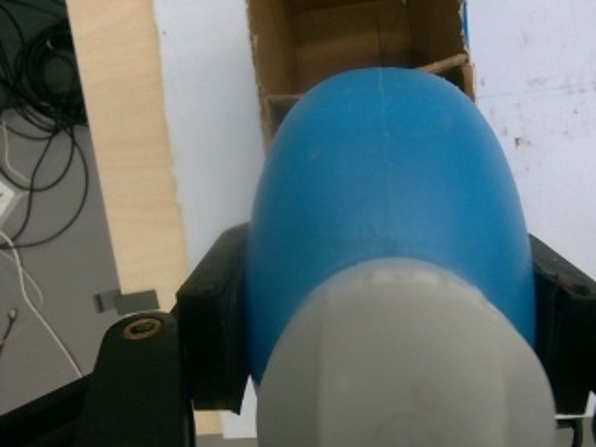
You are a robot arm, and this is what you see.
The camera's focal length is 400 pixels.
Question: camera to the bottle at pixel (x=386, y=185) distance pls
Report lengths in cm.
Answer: 6.7 cm

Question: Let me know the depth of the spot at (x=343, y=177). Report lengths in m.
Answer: 0.069 m

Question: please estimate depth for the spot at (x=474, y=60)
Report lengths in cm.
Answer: 32.4 cm

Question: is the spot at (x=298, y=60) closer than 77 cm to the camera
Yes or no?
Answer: Yes

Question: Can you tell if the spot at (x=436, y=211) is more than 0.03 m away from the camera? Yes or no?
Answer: Yes

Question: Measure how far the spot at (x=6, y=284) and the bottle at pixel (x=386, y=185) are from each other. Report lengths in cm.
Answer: 145.5 cm

